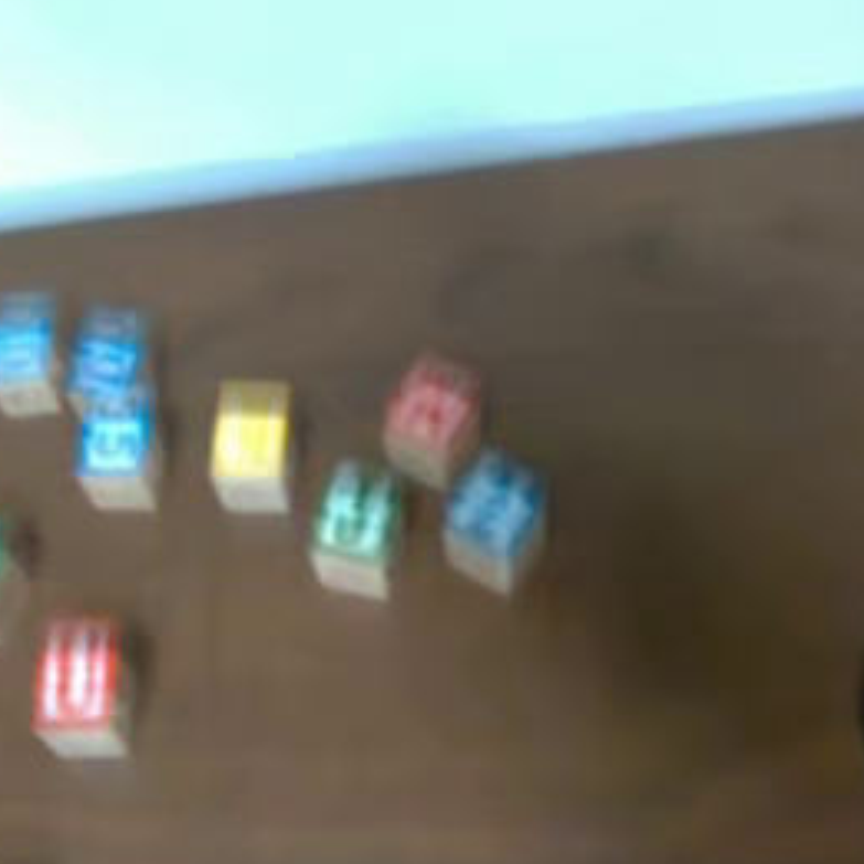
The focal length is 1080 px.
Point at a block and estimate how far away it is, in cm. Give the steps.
Pixel: (498, 501)
Opposite edges: (463, 572), (527, 475)
Size in pixels = √((527 − 463)² + (572 − 475)²) = 116 px
Actual size ≈ 4.6 cm
Depth = focal length × actual size / size in pixels = 1080 × 4.6 / 116 = 42.8 cm
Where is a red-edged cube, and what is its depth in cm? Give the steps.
Pixel: (84, 680)
Opposite edges: (79, 757), (87, 618)
Size in pixels = √((87 − 79)² + (757 − 618)²) = 139 px
Actual size ≈ 5.1 cm
Depth = focal length × actual size / size in pixels = 1080 × 5.1 / 139 = 39.6 cm
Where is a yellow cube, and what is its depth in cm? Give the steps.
Pixel: (253, 445)
Opposite edges: (249, 382), (249, 511)
Size in pixels = 511 − 382 = 129 px
Actual size ≈ 6.0 cm
Depth = focal length × actual size / size in pixels = 1080 × 6.0 / 129 = 50.2 cm
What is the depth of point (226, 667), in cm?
42.9
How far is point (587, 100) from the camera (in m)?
0.557
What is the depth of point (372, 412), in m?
0.494
